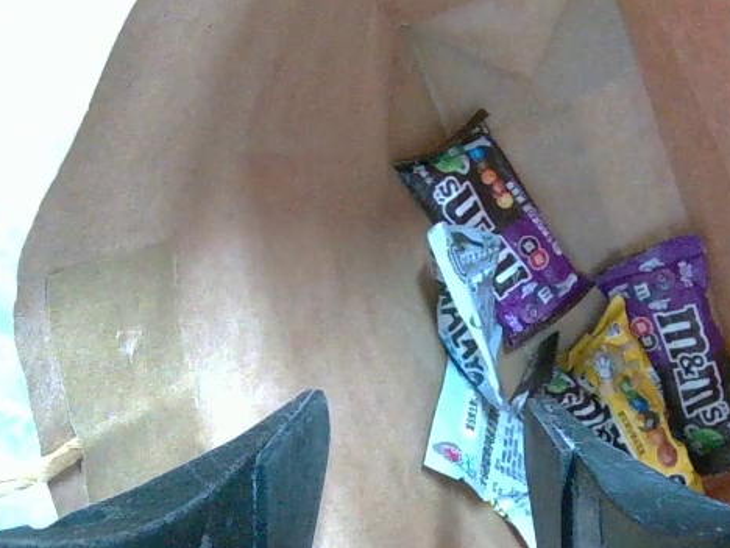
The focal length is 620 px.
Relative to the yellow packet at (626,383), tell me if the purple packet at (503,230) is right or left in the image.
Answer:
left
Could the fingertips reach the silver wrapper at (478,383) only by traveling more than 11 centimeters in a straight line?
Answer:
yes
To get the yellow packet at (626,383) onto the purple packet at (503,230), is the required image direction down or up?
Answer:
up
